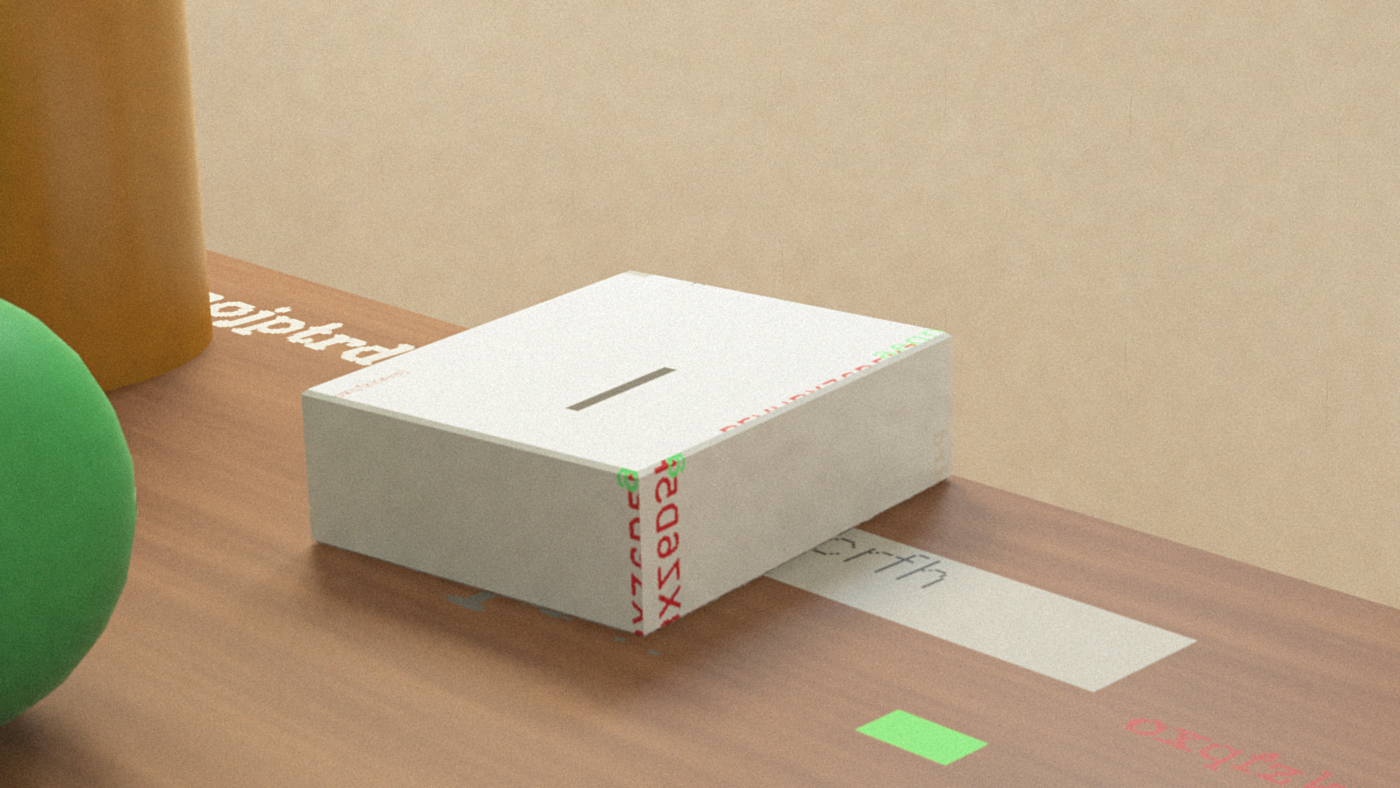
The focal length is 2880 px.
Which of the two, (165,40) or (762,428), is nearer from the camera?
(762,428)

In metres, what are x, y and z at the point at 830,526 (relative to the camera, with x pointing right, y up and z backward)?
(0.021, -0.022, -0.472)

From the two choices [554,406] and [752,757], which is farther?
[554,406]

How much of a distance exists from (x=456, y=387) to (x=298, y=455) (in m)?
0.062

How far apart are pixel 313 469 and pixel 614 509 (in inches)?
2.55

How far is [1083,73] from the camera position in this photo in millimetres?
783

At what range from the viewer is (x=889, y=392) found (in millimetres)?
479

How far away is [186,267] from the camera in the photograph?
1.873 feet

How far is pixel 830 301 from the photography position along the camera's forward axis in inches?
34.43

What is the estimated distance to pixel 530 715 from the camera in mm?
412

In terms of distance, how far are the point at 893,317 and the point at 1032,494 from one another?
0.225 ft

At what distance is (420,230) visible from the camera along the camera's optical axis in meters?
1.013

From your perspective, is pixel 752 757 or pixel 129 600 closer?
pixel 752 757

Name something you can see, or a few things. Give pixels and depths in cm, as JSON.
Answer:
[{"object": "box", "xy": [629, 446], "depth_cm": 44.0}]

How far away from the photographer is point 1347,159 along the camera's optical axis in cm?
72.9

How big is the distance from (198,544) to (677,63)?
17.49 inches

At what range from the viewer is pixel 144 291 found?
560 mm

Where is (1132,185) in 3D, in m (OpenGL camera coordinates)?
(0.117, 0.057, -0.780)
